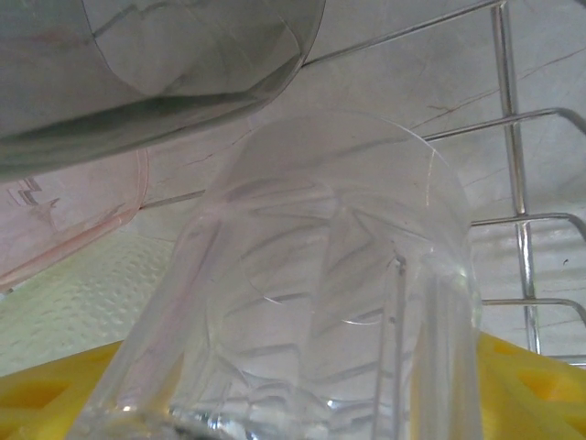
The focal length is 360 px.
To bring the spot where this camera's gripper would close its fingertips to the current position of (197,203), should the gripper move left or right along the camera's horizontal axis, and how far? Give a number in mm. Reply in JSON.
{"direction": "left", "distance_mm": 43}

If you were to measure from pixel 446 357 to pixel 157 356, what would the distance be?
0.06 m

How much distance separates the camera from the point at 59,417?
5.6cm

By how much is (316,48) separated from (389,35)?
2.5 centimetres

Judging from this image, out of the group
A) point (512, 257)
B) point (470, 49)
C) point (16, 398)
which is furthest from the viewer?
point (512, 257)

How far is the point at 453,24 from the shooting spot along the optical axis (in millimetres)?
112

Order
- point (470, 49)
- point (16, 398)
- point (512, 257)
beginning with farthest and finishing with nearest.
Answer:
point (512, 257) > point (470, 49) > point (16, 398)

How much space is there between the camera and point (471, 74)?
0.383 ft

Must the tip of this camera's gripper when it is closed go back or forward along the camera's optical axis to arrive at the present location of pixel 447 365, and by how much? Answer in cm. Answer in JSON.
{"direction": "back", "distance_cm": 2.1}

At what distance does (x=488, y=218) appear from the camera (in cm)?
13.5

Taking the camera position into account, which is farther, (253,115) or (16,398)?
(253,115)

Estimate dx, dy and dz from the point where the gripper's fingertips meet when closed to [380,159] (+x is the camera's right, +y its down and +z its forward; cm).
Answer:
(3.3, -5.8, 3.7)

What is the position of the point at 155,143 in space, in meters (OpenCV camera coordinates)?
(-0.060, -0.035, 0.161)

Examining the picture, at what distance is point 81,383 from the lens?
0.07 meters

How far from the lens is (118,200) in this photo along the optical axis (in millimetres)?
183

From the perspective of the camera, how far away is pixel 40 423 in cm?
5.5

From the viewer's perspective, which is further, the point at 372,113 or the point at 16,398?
the point at 372,113

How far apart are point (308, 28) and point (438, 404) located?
118mm

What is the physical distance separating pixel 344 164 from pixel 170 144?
8.0 cm

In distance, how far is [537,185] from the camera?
126 mm

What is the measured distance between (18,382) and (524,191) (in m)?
0.15

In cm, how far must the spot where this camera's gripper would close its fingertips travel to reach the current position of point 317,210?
5.4

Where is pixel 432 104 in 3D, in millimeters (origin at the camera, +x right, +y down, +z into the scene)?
(50, -41, 124)

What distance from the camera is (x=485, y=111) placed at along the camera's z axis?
4.74 inches

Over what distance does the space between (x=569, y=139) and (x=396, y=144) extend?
5.5 centimetres

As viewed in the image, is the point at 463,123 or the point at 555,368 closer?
the point at 555,368

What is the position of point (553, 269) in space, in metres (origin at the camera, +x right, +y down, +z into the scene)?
(0.102, 0.019, 0.137)
